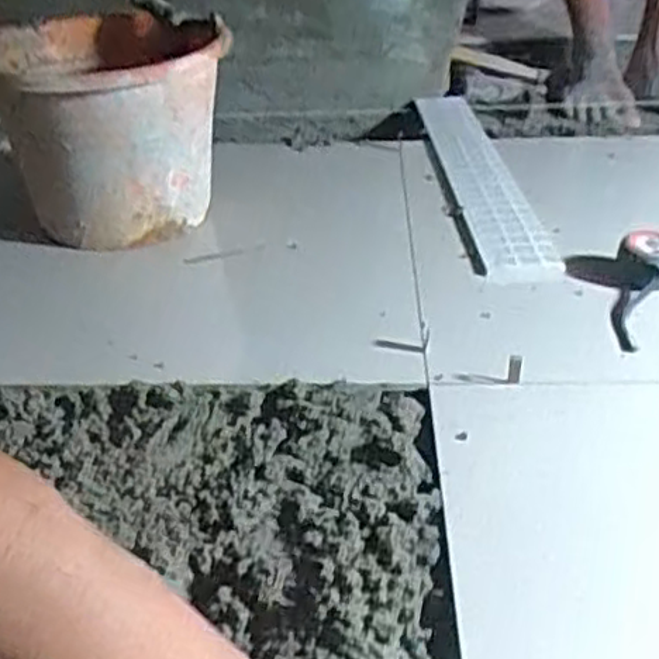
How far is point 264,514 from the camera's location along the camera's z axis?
0.558 meters

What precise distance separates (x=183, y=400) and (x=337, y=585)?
0.232m

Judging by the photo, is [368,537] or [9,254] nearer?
[368,537]

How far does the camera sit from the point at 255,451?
0.612 meters

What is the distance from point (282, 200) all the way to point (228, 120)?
169mm

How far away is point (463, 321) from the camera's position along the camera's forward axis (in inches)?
35.39

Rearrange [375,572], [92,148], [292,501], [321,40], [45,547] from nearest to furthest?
[45,547] → [375,572] → [292,501] → [92,148] → [321,40]

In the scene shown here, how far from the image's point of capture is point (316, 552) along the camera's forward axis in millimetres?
507

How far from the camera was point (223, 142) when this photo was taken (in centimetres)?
132.8

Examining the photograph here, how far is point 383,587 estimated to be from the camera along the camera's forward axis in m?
0.484

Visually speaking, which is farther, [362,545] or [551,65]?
[551,65]

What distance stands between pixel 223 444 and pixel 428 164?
564 millimetres

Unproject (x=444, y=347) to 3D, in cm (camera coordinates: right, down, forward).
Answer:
(12.2, 1.9, 93.9)

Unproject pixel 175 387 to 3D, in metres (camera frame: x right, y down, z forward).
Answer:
(-0.117, 0.045, 0.666)

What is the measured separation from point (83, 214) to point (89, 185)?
0.113 feet

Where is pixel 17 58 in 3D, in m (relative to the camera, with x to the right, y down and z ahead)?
(-0.326, -0.283, 0.926)

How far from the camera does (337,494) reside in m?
0.567

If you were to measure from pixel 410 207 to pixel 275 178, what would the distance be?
285 millimetres

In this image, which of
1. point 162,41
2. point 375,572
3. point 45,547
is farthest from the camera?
point 162,41

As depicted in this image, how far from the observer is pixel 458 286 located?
0.891 meters

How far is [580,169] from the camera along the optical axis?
1.088 metres

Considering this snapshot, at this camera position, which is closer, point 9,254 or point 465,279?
point 465,279

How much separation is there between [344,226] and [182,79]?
39.3 centimetres
